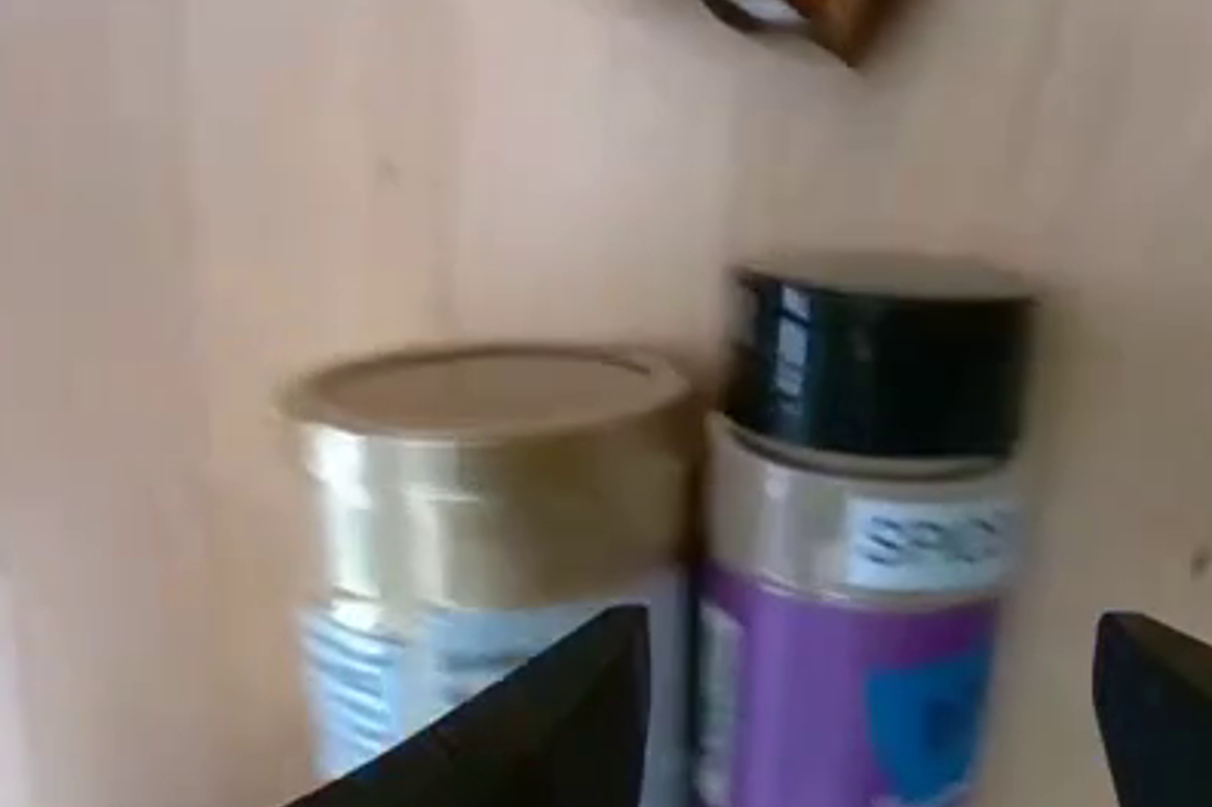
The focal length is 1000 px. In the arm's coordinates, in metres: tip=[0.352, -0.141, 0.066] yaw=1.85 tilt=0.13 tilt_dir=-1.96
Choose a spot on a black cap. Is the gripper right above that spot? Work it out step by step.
Black cap: pixel (879, 369)
Spot straight below the gripper: (853, 573)
Error right in the picture ≈ 0.003 m
Error up in the picture ≈ 0.027 m
Picture right, in the arm's axes = (cos(yaw), sin(yaw)) = (cos(1.85), sin(1.85)) = (-0.276, 0.961)
Picture up, in the arm's axes = (-sin(yaw), cos(yaw)) = (-0.961, -0.276)
Move = error right × picture right + error up × picture up = 0.003 × (-0.276, 0.961) + 0.027 × (-0.961, -0.276) = (-0.027, -0.005) m
Goal = tip + move = (0.352, -0.141) + (-0.027, -0.005) = (0.325, -0.146) m
Length of the move = √((-0.027)² + (-0.005)²) = 0.027 m
Lined up (within 0.02 m)? 0.027 ≥ 0.02, so no
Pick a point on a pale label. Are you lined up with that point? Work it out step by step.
Pale label: pixel (489, 612)
Spot straight below the gripper: (853, 573)
Error right in the picture ≈ -0.048 m
Error up in the picture ≈ -0.003 m
Picture right, in the arm's axes = (cos(yaw), sin(yaw)) = (cos(1.85), sin(1.85)) = (-0.276, 0.961)
Picture up, in the arm's axes = (-sin(yaw), cos(yaw)) = (-0.961, -0.276)
Move = error right × picture right + error up × picture up = -0.048 × (-0.276, 0.961) + (-0.003) × (-0.961, -0.276) = (0.016, -0.045) m
Goal = tip + move = (0.352, -0.141) + (0.016, -0.045) = (0.368, -0.186) m
Length of the move = √(0.016² + (-0.045)²) = 0.048 m
Lined up (within 0.02 m)? 0.048 ≥ 0.02, so no
